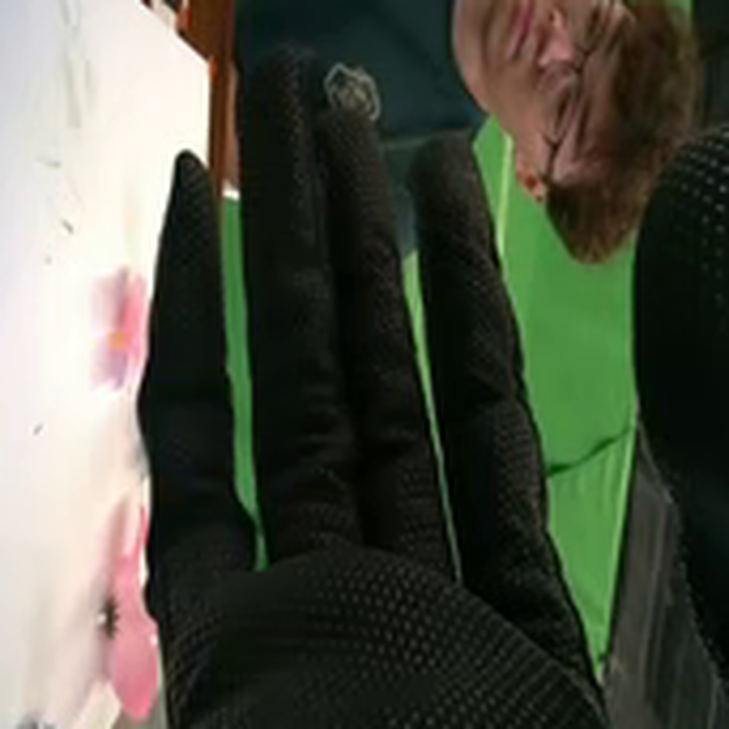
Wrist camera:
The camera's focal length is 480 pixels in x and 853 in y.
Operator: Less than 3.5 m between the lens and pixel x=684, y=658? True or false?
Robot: True
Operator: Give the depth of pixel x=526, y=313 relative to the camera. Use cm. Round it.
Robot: 152 cm
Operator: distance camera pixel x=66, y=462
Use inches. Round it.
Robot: 11 in
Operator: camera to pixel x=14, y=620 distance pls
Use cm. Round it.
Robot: 25 cm
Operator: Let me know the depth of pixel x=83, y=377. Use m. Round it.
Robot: 0.29 m
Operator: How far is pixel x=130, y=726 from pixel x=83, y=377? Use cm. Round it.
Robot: 19 cm
